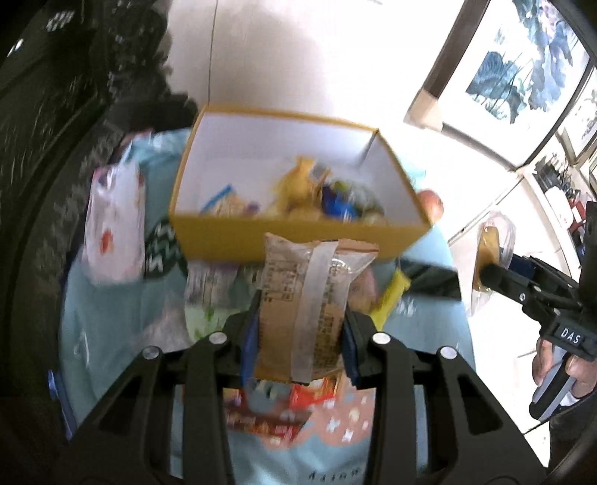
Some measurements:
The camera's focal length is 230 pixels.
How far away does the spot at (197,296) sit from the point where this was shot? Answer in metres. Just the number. 0.265
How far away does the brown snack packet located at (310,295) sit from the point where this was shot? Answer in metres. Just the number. 0.099
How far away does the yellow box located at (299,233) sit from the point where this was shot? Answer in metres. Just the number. 0.251
